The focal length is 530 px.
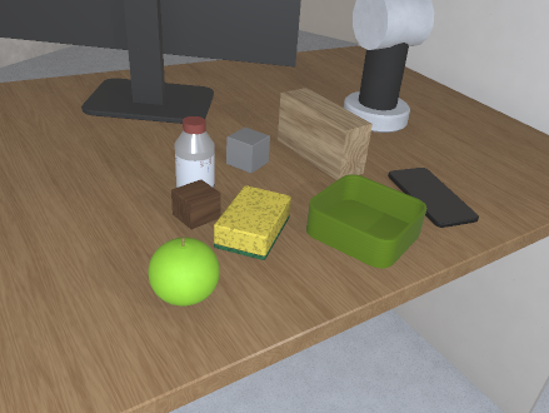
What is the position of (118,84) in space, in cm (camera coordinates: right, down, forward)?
(-30.6, -24.0, 109.2)

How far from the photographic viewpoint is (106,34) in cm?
98.6

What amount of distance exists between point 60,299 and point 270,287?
22.8 cm

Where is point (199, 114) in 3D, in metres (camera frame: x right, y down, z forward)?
(-0.136, -0.168, 1.001)

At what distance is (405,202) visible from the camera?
2.438 ft

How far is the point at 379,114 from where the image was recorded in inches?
39.45

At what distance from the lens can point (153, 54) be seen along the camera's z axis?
0.974 m

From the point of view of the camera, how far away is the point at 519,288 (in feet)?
4.009

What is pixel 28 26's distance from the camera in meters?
0.987

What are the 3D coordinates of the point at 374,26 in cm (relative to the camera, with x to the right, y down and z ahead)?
(17.7, -31.4, 93.2)

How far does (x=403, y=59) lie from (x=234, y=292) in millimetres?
590

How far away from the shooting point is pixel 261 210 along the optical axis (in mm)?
697

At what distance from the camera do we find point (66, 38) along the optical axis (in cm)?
99.4

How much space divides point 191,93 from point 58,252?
0.516 meters

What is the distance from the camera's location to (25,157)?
0.846 meters
